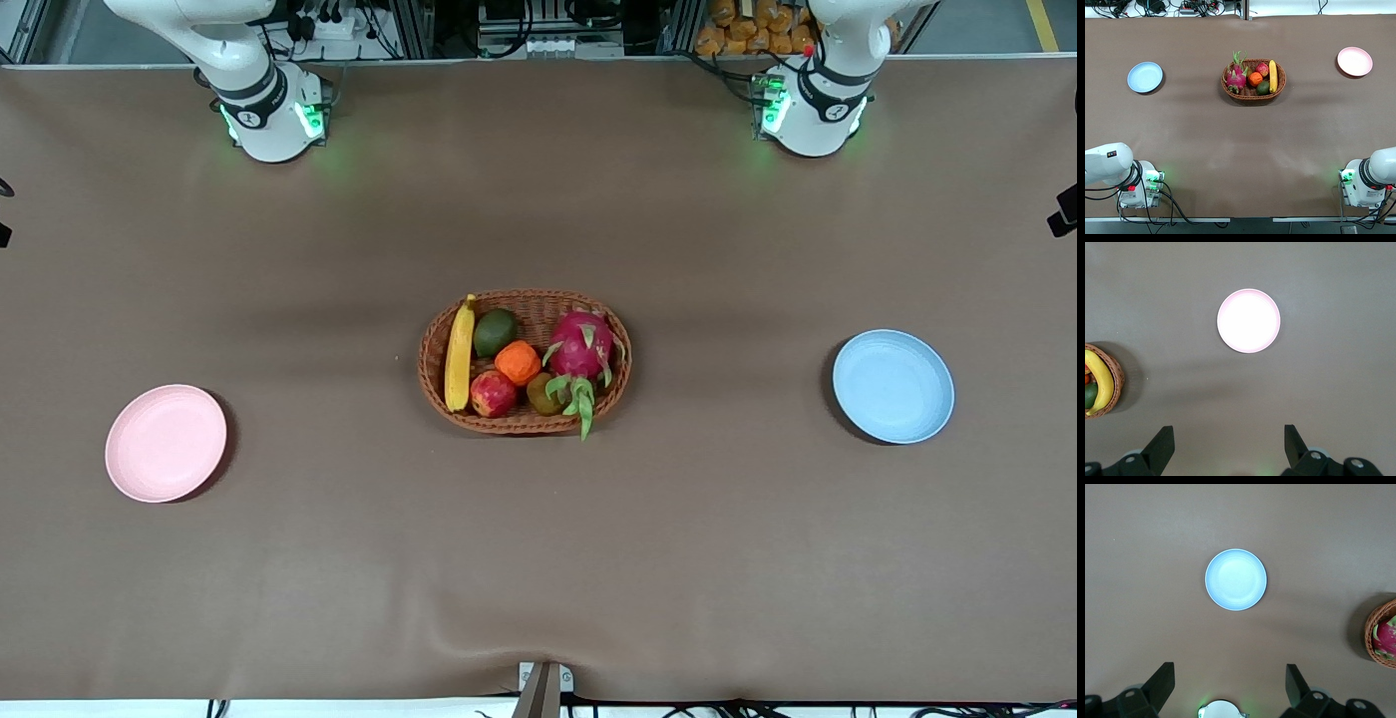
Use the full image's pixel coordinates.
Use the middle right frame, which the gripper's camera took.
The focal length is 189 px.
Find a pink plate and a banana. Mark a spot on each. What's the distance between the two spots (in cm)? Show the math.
Pink plate: pixel (1249, 320), depth ≈ 59.6 cm
Banana: pixel (1100, 381), depth ≈ 57.0 cm
Offset in the image plane ≈ 49.5 cm
Depth offset = 59.6 - 57.0 = 2.6 cm
Straight-line distance = √(offset in the image plane² + depth offset²) = √(49.5² + 2.6²) = 49.6 cm
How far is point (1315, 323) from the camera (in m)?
0.606
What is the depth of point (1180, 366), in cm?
63.4
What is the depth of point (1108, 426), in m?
0.672
